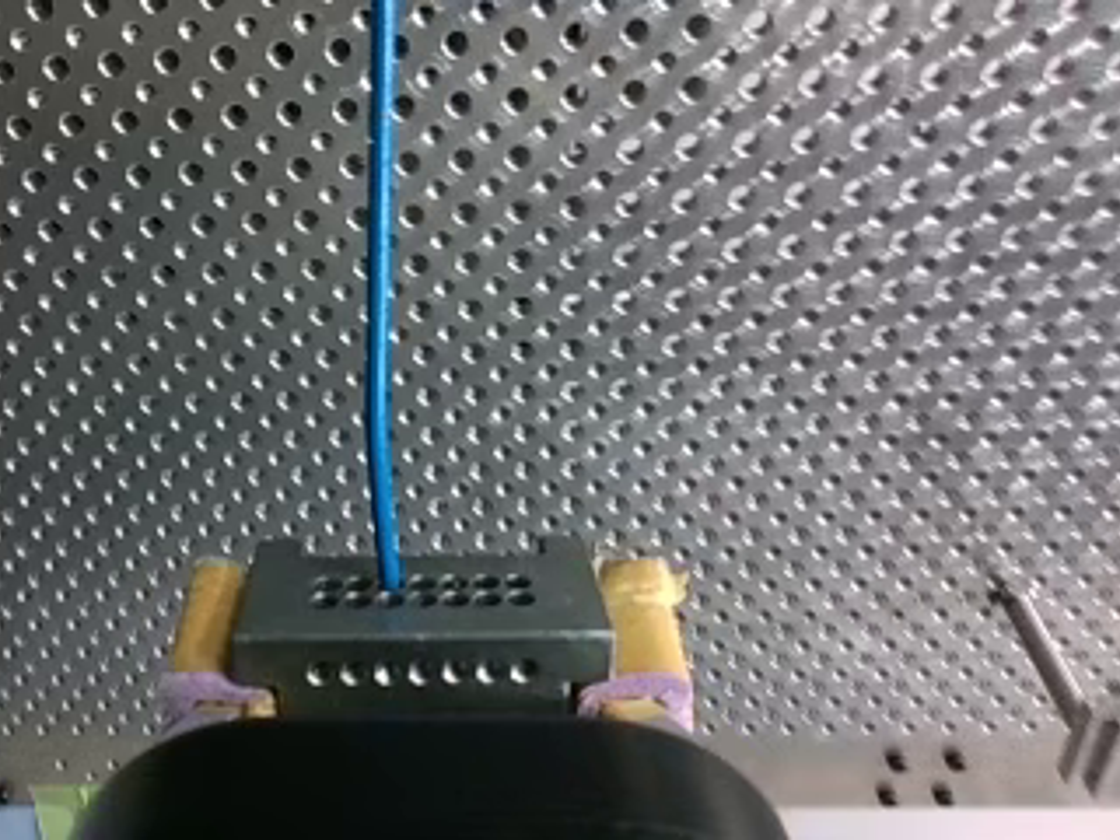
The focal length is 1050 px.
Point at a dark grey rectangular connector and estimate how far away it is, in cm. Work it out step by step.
Location: (470, 642)
Opposite edges: (235, 630), (606, 626)
Size in pixels = √((606 - 235)² + (630 - 626)²) = 371 px
Real size ≈ 3.9 cm
Distance from the camera = focal length × real size / size in pixels = 1050 × 3.9 / 371 = 11.0 cm
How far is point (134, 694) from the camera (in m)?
0.562
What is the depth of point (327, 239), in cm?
40.2
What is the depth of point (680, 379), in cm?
42.9
